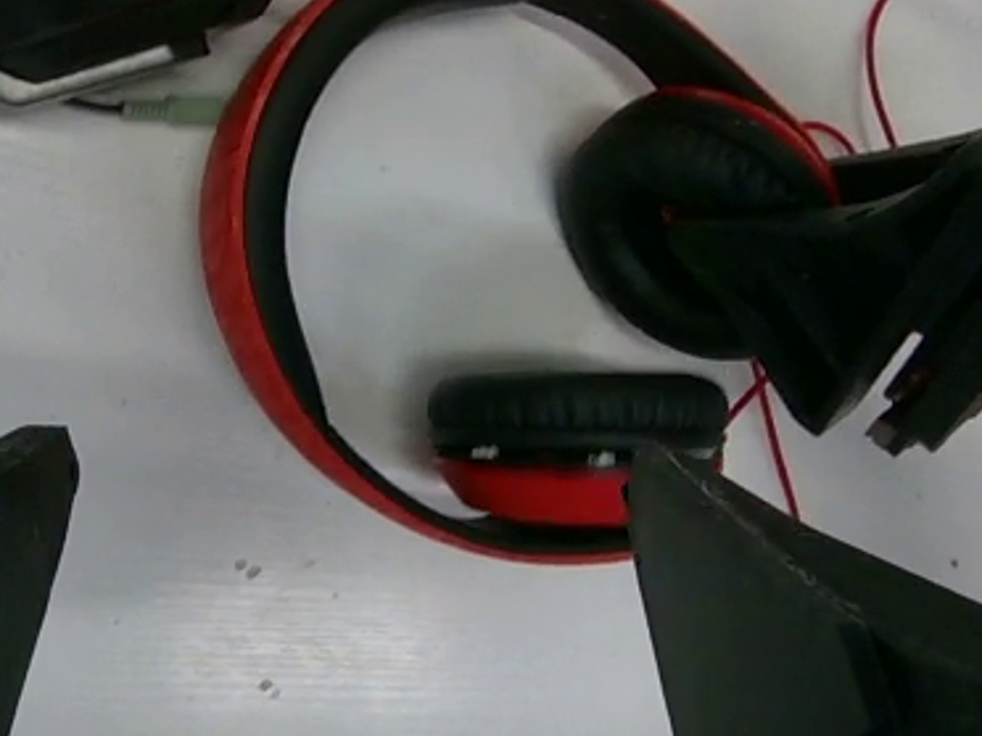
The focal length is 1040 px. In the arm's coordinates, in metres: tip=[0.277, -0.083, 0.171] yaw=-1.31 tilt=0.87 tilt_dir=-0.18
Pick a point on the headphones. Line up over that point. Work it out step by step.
Headphones: at (534, 449)
Going straight down, the gripper lands at: (107, 337)
Offset right in the image ≈ 0.108 m
Offset up in the image ≈ -0.032 m
Image right, in the arm's axes = (cos(yaw), sin(yaw)) = (cos(-1.31), sin(-1.31)) = (0.258, -0.966)
Image up, in the arm's axes = (-sin(yaw), cos(yaw)) = (0.966, 0.258)
Move = offset right * image right + offset up * image up = 0.108 * (0.258, -0.966) + (-0.032) * (0.966, 0.258) = (-0.003, -0.113) m
Goal = tip + move = (0.277, -0.083) + (-0.003, -0.113) = (0.274, -0.196) m
Distance to move = sqrt((-0.003)^2 + (-0.113)^2) = 0.113 m
Lined up already (within 0.02 m)? 0.113 >= 0.02, so no
